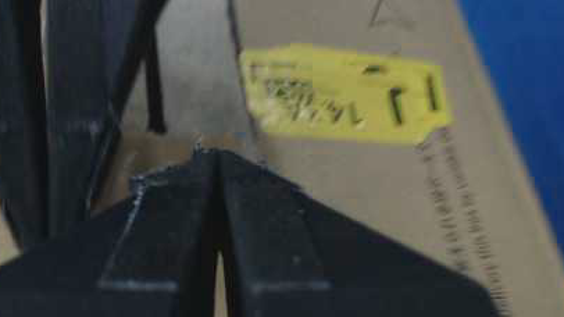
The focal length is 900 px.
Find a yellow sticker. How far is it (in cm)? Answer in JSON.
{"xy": [309, 91], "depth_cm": 25.5}
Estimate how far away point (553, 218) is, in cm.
38.5
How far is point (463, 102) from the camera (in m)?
0.27
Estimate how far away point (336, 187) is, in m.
0.24
